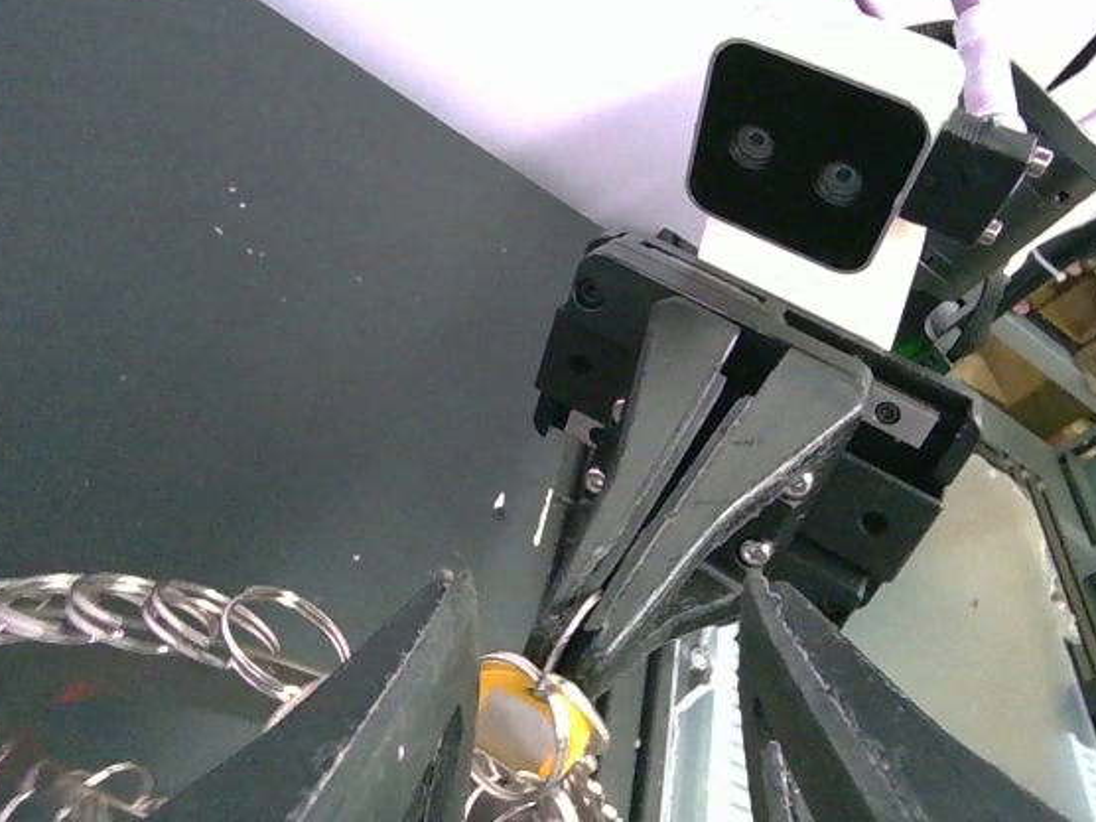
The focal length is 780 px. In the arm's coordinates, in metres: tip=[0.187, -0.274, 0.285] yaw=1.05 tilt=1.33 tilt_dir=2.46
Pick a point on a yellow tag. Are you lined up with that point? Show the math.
Yellow tag: pixel (515, 734)
Going straight down, the gripper lands at: (474, 727)
Gap right in the picture ≈ 0.007 m
Gap up in the picture ≈ 0.000 m
Picture right, in the arm's axes = (cos(yaw), sin(yaw)) = (cos(1.05), sin(1.05)) = (0.498, 0.867)
Picture up, in the arm's axes = (-sin(yaw), cos(yaw)) = (-0.867, 0.498)
Move = gap right × picture right + gap up × picture up = 0.007 × (0.498, 0.867) + 0.000 × (-0.867, 0.498) = (0.003, 0.006) m
Target = tip + move = (0.187, -0.274) + (0.003, 0.006) = (0.190, -0.268) m
Distance to move = √(0.003² + 0.006²) = 0.007 m
Lined up (within 0.02 m)? 0.007 < 0.02, so yes
